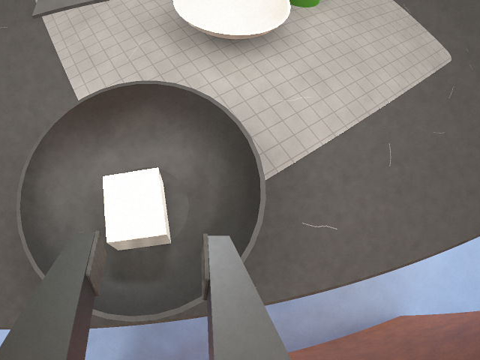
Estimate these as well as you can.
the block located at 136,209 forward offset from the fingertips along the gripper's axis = 74 millimetres
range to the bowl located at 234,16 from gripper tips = 286 millimetres
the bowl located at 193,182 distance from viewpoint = 231 millimetres
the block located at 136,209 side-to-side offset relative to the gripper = left 22 millimetres
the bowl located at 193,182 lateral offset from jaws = right 15 millimetres
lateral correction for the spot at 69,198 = left 76 millimetres
